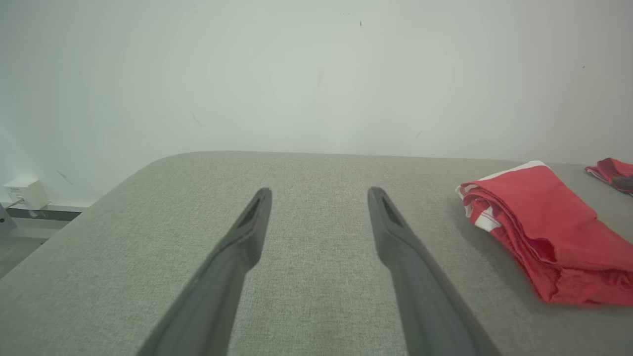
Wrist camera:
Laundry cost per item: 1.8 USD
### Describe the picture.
Two gripper fingers point over a grey fabric-like surface with folded red cloth on the right and a pale wall behind.

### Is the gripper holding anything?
No, there is nothing between the gripper's fingers.

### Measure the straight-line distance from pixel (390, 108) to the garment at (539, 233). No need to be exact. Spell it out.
Forty-six centimetres.

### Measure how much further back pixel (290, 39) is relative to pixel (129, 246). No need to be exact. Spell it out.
Twenty-seven centimetres.

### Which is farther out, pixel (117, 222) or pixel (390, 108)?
Pixel (390, 108).

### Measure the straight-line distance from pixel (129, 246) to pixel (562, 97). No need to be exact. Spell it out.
Ninety-three centimetres.

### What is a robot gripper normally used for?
It is used for grasping and moving objects.

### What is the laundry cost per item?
1.8 USD

